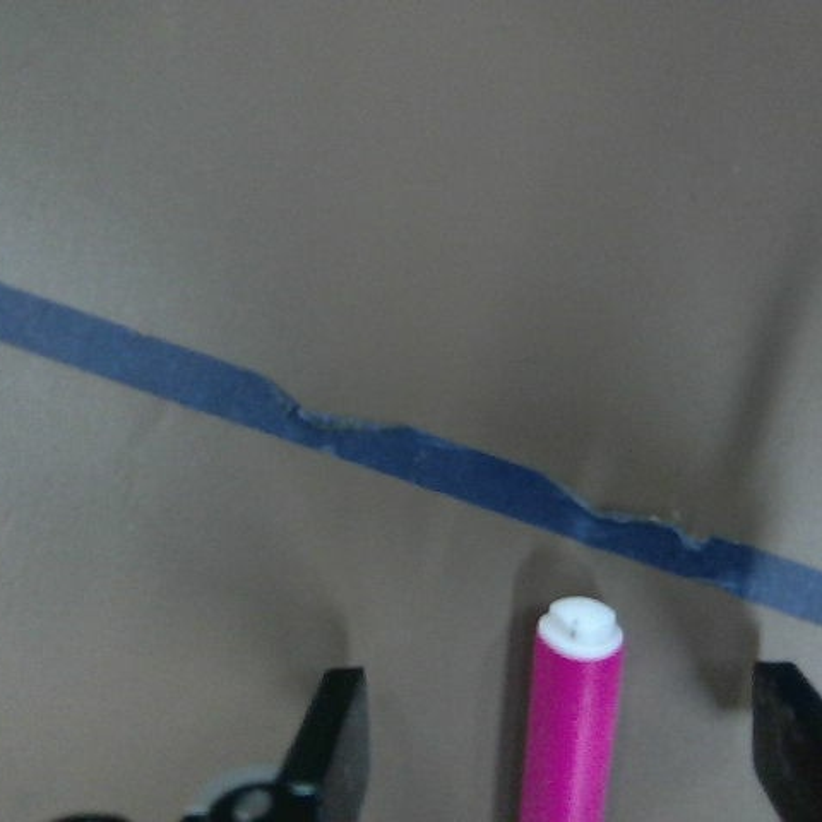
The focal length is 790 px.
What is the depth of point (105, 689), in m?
0.154
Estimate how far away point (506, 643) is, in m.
0.151
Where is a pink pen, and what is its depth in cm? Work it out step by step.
Location: (581, 641)
Edges: (530, 707), (617, 715)
Span in the image = √((617 − 530)² + (715 − 707)²) = 87 px
Physical span ≈ 1.6 cm
Depth = focal length × physical span / span in the image = 790 × 1.6 / 87 = 14.5 cm
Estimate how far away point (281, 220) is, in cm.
13.6
